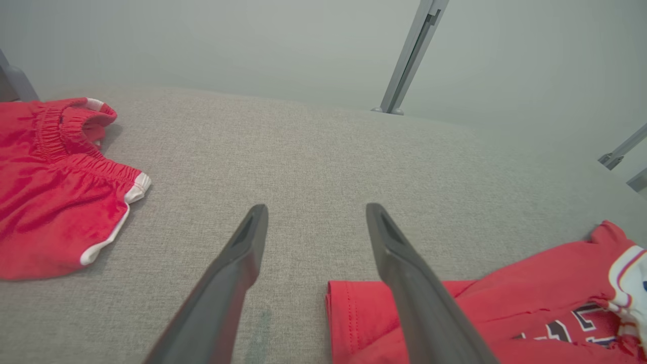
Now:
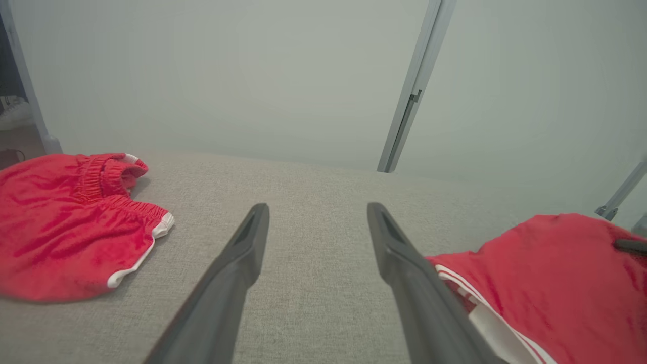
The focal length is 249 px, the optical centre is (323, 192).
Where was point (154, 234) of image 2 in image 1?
[128, 200]
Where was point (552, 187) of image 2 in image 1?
[564, 131]
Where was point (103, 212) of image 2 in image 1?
[66, 177]
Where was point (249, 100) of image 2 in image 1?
[234, 18]
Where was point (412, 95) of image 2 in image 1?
[429, 16]
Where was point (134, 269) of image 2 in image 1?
[110, 240]
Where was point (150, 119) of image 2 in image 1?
[121, 43]
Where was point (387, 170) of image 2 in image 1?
[391, 106]
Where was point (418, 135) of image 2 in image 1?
[430, 67]
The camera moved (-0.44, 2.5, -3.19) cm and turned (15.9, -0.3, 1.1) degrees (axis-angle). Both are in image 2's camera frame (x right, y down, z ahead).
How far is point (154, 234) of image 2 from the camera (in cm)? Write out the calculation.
Same point in image 1: (128, 200)
Lens distortion: small
Corrected for the turn = (128, 200) rotated by (-15.9, 0.3, -1.1) degrees = (121, 275)
Disparity in y = 275 - 234 = 41 px
Pixels from centre = 275 - 192 = 83 px
Depth = (focal length * move down - pixels from centre * move ahead) / disparity = (249 * 2.5 - 83 * (-3.19)) / 41 = (622.5 - (-264.77)) / 41 = 887.27 / 41 = 21.6 cm
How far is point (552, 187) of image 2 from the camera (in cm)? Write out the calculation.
Same point in image 1: (564, 131)
Lens distortion: too large to triangulate
Depth by eye ≈ 91.1 cm
